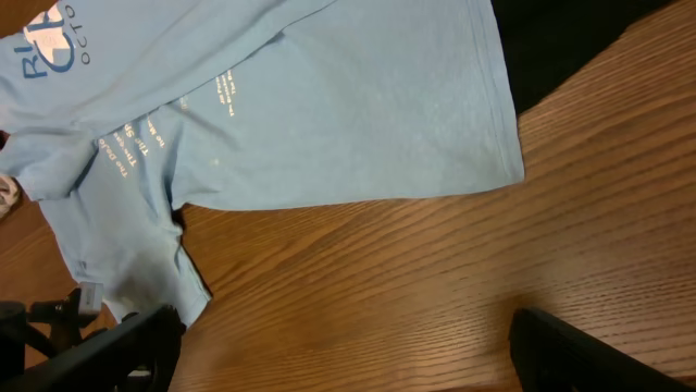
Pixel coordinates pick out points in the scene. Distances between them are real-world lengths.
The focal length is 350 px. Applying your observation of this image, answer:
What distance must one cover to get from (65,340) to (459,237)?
44.2 centimetres

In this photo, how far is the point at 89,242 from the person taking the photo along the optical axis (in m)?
0.50

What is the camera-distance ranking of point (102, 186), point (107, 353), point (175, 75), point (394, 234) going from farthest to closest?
point (102, 186)
point (175, 75)
point (394, 234)
point (107, 353)

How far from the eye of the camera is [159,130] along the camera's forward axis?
40.4cm

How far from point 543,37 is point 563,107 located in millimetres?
51

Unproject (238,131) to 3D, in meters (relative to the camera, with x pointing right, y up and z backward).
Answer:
(-0.109, 0.065, -0.362)

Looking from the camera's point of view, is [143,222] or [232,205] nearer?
[232,205]

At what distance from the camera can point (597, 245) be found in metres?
0.26

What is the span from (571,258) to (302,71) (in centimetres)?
27.0

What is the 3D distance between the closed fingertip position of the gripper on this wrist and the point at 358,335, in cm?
28.2

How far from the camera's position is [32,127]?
501 millimetres

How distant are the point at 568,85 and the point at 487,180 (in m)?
0.08

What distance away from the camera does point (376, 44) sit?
0.949 ft

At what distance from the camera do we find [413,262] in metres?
0.32

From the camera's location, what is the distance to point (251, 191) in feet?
1.21

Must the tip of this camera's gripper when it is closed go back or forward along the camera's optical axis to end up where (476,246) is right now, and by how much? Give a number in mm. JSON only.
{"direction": "forward", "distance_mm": 196}

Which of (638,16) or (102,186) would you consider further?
(102,186)

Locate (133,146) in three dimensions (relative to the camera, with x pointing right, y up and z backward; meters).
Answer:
(-0.258, 0.058, -0.427)

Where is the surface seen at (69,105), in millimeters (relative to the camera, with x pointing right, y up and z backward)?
(-362, 117, -458)

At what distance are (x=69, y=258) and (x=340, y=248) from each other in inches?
17.93

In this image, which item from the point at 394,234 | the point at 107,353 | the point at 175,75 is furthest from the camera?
the point at 175,75

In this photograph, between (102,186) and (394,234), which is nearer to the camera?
(394,234)

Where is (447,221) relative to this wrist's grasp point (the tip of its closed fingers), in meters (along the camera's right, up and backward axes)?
(0.086, 0.012, -0.202)

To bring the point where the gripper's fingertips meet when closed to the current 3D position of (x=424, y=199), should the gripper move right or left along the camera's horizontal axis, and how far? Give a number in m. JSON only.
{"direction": "right", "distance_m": 0.068}

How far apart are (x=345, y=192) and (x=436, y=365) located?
182 millimetres

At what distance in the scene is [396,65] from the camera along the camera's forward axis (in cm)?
28.6

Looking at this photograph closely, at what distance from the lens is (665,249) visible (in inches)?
9.48
